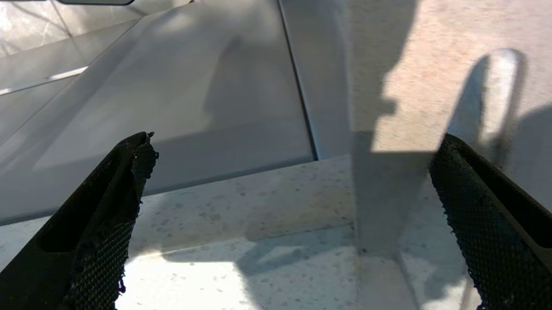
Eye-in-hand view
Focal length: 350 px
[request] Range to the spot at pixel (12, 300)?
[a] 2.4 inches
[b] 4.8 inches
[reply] [a]
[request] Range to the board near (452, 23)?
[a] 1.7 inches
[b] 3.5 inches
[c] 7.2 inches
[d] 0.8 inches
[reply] [b]
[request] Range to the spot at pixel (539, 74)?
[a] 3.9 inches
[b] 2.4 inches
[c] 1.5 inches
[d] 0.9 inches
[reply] [a]
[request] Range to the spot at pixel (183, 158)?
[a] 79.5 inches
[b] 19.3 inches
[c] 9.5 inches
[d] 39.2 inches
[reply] [c]
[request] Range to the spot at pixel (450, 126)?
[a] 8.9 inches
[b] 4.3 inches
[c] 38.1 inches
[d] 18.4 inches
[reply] [b]
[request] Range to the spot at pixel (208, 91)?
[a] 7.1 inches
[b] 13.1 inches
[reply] [b]
